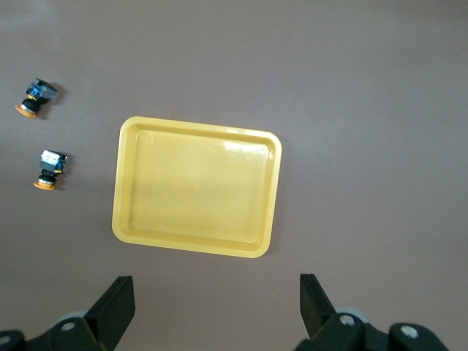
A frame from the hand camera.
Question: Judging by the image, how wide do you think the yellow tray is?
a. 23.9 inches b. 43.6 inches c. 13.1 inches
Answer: c. 13.1 inches

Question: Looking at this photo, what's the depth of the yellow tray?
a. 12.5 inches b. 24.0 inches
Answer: b. 24.0 inches

